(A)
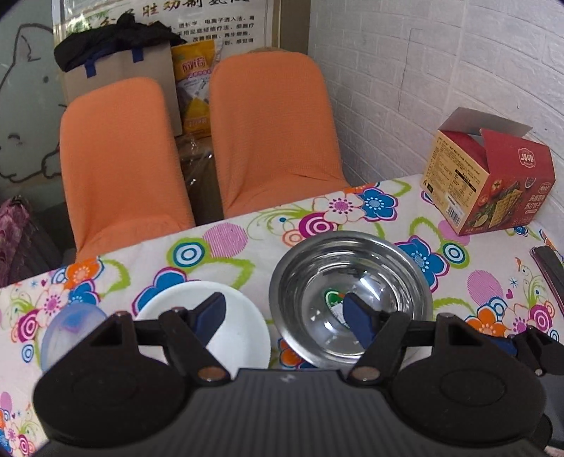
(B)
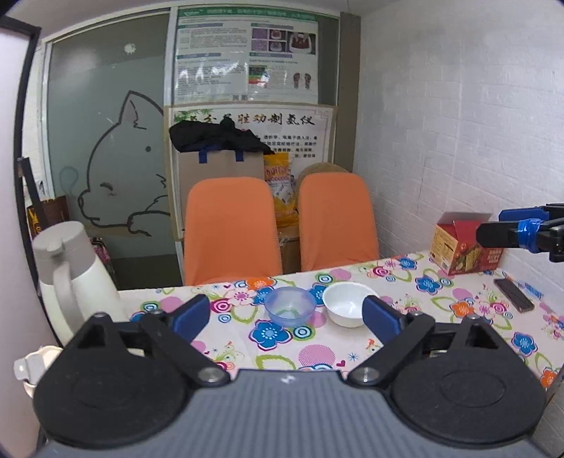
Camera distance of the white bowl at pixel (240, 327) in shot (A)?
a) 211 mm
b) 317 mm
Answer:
a
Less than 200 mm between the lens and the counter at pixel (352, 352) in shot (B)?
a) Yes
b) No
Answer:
b
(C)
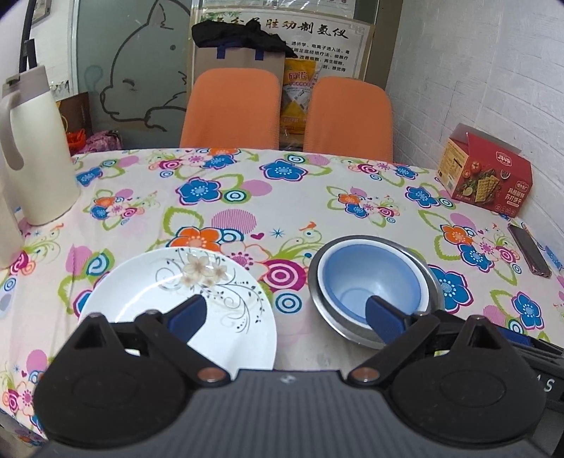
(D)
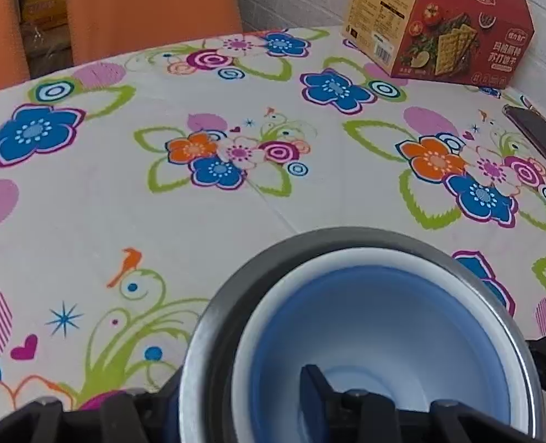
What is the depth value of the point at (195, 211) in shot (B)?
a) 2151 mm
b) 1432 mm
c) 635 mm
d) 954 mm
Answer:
d
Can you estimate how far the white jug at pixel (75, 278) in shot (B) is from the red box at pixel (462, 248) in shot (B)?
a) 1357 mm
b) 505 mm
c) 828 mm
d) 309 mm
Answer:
c
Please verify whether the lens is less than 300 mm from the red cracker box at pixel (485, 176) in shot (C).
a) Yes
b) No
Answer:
b
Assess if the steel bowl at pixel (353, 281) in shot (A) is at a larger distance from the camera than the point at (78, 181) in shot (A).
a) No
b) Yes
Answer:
a
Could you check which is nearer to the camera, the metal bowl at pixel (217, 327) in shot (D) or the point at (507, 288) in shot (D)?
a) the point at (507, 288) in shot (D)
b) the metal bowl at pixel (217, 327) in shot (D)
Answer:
b
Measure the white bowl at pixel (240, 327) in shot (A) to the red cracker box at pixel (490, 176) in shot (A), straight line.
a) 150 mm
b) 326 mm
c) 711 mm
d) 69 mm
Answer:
b
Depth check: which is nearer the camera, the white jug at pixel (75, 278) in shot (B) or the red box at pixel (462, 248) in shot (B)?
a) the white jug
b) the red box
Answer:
a
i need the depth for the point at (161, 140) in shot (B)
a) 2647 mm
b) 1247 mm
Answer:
b
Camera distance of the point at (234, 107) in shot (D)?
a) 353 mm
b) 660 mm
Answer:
a
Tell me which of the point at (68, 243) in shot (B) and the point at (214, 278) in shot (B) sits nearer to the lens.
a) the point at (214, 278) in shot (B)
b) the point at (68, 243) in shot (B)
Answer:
b
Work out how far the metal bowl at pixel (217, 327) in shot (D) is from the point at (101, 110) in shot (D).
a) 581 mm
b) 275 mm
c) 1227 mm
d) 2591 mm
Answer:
b
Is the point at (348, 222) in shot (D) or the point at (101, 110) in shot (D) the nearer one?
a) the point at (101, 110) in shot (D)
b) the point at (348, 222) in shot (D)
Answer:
b
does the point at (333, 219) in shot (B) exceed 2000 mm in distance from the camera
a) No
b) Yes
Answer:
a
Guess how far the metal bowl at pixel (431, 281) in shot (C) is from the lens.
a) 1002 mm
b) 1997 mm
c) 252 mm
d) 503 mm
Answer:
c
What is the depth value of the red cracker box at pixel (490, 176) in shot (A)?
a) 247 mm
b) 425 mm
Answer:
a
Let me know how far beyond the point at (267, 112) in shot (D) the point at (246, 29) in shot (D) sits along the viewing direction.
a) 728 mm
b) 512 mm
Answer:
a
